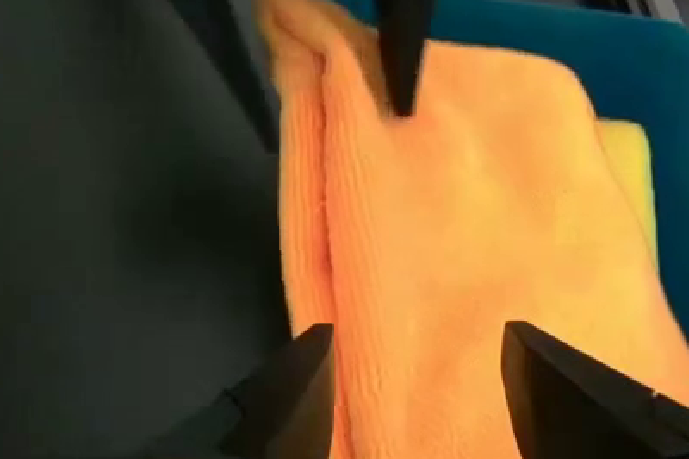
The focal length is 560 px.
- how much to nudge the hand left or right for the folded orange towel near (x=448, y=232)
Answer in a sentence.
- The arm's lateral step to align the jaws with the folded orange towel near (x=448, y=232) is 0.6 inches right.
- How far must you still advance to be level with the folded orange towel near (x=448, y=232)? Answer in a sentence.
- Depth-wise, along the approach, the folded orange towel near (x=448, y=232) lies in front of the fingers by 2.6 inches.
